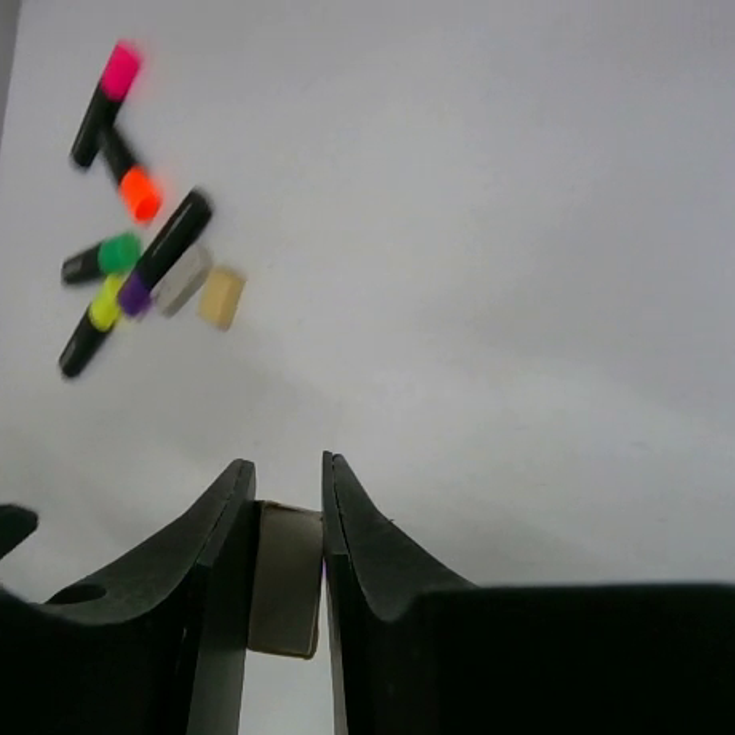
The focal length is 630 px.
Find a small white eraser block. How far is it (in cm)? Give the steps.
Location: (286, 576)
Endpoints: (281, 655), (292, 509)
Size in the image = sqrt((292 - 281)^2 + (655 - 509)^2) = 146 px
Physical size: about 3.1 cm
Depth = focal length * physical size / size in the image = 630 * 3.1 / 146 = 13.4 cm
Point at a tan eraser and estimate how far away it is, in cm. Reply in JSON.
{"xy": [221, 297], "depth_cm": 38.3}
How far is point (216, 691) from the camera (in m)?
0.093
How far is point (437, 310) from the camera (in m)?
0.294
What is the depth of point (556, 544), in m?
0.254
